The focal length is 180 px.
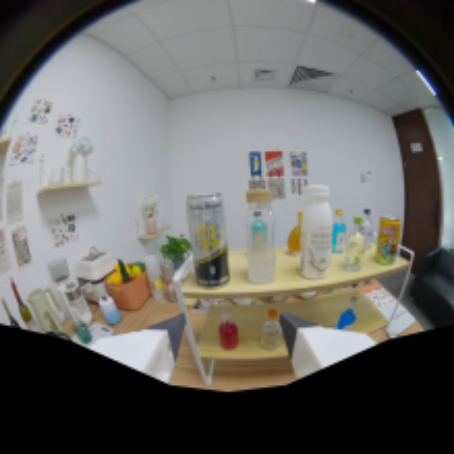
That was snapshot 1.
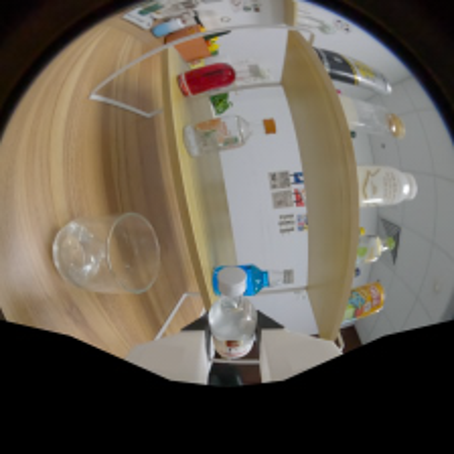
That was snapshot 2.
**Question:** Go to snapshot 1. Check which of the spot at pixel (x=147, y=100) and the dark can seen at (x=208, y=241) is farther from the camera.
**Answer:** the spot at pixel (x=147, y=100)

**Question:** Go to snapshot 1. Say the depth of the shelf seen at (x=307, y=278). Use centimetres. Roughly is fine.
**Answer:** 27 centimetres

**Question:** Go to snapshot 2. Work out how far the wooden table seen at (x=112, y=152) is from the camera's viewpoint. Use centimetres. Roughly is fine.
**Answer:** 24 centimetres

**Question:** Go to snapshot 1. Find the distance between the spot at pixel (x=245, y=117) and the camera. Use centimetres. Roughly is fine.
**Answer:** 186 centimetres

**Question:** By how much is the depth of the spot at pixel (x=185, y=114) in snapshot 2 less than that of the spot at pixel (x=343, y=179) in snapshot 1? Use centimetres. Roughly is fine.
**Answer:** 170 centimetres

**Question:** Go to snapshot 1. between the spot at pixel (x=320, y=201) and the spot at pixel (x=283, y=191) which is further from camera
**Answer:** the spot at pixel (x=283, y=191)

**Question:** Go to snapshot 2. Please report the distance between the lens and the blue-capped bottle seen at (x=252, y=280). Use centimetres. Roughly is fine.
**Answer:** 20 centimetres

